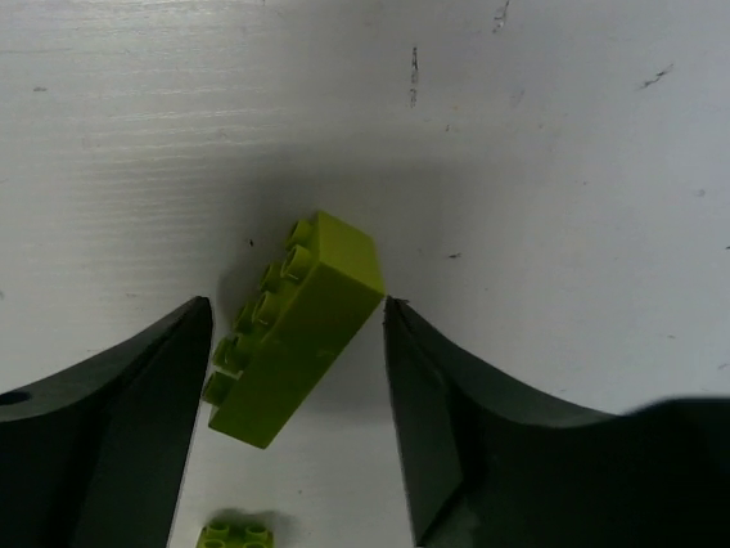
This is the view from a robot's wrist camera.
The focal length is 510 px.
Q: Tell me the distance from the camera to the long yellow-green brick at pixel <293, 350>.
A: Around 5 inches.
